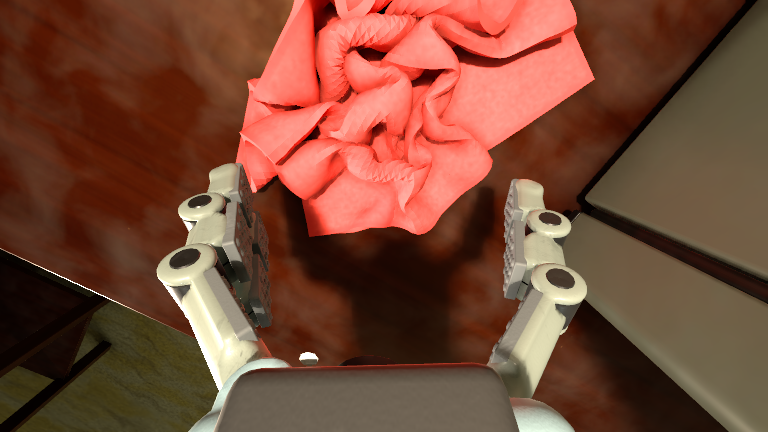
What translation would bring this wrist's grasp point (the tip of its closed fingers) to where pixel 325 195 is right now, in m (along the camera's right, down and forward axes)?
(-0.042, -0.007, 0.081)

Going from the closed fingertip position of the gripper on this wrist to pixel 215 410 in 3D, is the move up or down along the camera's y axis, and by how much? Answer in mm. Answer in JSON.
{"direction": "down", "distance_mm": 42}

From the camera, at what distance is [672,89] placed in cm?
20.7

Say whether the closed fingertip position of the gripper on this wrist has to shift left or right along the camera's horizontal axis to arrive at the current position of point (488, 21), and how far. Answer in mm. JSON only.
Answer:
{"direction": "right", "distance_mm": 56}

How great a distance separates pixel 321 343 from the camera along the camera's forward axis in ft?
0.894

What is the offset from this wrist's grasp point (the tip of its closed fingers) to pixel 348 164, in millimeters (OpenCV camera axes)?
(-21, -24, 42)

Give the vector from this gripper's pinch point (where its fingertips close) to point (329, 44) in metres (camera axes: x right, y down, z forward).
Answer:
(-0.028, -0.084, 0.019)

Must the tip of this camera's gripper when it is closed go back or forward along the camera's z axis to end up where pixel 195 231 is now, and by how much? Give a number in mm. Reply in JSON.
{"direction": "back", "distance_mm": 47}

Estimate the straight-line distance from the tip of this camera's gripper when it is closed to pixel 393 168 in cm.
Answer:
4.7

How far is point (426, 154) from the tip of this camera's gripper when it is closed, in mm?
66

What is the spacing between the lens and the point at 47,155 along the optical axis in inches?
8.58

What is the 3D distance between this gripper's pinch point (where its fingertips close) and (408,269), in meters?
0.118

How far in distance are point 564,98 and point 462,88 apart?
69 mm

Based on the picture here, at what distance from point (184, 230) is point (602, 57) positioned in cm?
32.2

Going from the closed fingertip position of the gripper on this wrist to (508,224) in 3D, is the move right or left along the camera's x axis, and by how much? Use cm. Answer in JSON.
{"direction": "right", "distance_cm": 5.4}

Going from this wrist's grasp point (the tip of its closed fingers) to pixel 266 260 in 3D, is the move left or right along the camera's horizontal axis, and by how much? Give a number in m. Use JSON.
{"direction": "left", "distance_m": 0.053}

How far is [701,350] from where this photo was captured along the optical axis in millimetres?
118

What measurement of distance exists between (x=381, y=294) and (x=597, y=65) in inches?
8.89

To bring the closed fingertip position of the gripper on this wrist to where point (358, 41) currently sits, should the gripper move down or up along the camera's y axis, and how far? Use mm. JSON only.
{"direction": "up", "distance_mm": 87}

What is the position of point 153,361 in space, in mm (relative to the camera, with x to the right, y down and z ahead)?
(-924, 583, 1222)
